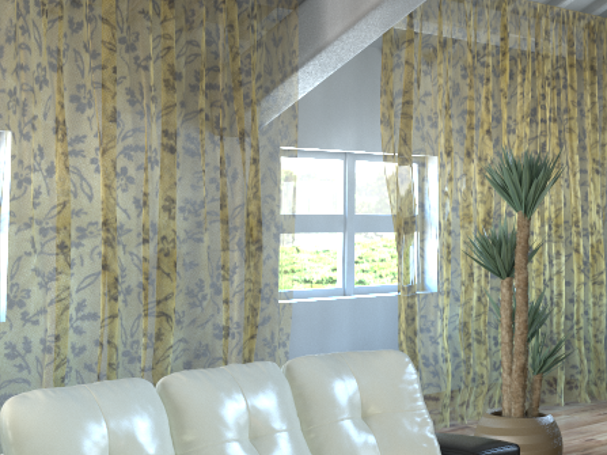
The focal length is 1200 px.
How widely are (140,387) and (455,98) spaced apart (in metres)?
10.7

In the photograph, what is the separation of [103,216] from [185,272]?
2313 mm

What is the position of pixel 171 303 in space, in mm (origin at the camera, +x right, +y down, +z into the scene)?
(-1431, 818, 13328)

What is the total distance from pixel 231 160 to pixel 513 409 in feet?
18.7

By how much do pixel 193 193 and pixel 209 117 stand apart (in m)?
0.71

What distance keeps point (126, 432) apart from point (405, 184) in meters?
20.4

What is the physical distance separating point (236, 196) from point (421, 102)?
3.03 metres

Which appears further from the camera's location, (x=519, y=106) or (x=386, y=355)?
(x=519, y=106)

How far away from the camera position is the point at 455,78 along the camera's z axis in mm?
13513

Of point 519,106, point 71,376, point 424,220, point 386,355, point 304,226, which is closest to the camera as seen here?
point 386,355

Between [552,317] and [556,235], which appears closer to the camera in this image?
[552,317]

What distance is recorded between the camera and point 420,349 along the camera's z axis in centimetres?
1164

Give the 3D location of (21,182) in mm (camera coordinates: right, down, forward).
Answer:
(-2307, -373, 9948)

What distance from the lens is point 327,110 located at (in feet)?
24.6

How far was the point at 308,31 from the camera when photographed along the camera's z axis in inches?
247

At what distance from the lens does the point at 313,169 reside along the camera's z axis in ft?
25.0

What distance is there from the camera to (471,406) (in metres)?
17.3

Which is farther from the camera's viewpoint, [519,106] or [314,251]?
[519,106]

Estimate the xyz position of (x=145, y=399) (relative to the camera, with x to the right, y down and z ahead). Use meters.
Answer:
(-0.41, 0.44, 3.19)

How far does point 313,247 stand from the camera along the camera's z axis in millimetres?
7647

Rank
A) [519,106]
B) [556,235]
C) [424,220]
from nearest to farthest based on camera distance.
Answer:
[424,220], [519,106], [556,235]

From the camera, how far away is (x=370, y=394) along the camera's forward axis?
3.75 metres

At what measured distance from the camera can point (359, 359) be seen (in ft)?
12.5
